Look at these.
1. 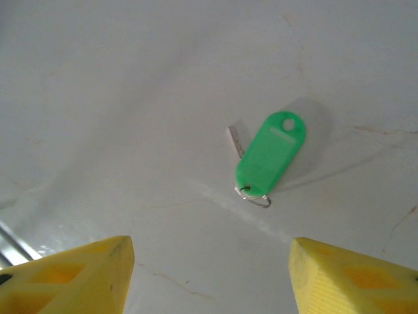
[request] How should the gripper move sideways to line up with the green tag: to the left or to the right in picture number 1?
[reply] right
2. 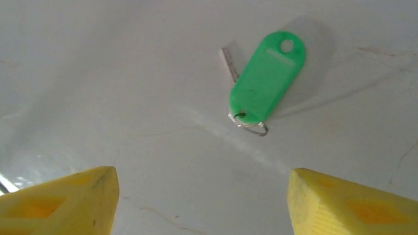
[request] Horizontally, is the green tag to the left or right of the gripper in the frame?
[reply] right
